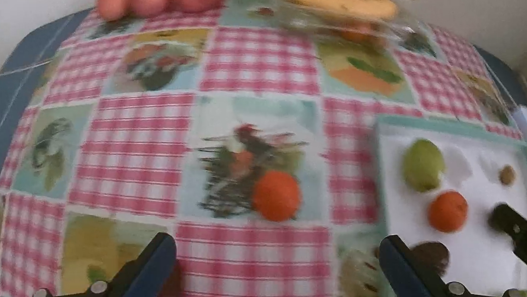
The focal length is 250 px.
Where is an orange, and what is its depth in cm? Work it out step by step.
Pixel: (277, 195)
Endpoints: (270, 220), (283, 172)
Apparent size = √((283 - 270)² + (220 - 172)²) = 50 px
Physical size ≈ 3.5 cm
Distance from the camera = focal length × physical size / apparent size = 250 × 3.5 / 50 = 17.5 cm
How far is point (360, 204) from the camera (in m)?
0.194
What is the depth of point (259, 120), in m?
0.218
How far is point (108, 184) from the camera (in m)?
0.182
